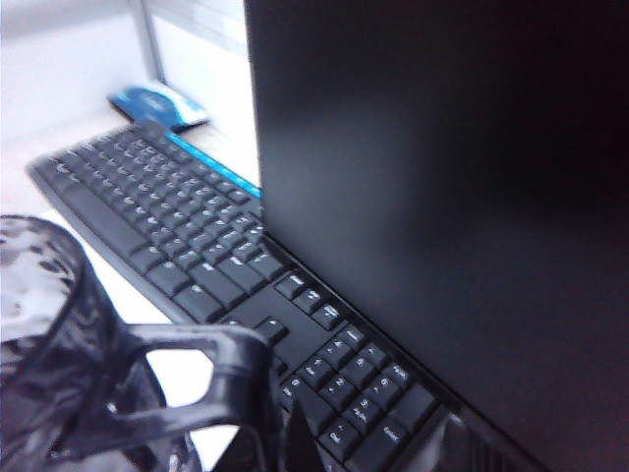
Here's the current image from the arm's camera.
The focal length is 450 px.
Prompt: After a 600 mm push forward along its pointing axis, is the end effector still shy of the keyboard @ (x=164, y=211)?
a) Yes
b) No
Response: b

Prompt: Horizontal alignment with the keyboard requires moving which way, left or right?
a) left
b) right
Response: a

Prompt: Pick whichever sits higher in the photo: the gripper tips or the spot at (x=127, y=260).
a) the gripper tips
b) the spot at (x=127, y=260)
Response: b

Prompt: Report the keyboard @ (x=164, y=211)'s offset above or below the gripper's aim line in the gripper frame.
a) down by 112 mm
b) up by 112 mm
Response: a

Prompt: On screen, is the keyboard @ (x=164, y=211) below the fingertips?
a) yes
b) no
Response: b

